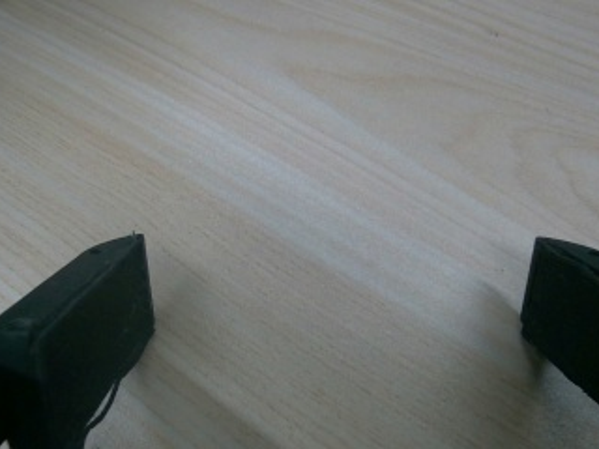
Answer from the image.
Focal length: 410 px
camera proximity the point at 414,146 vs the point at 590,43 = point at 414,146
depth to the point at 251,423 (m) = 0.091
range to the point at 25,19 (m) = 0.152
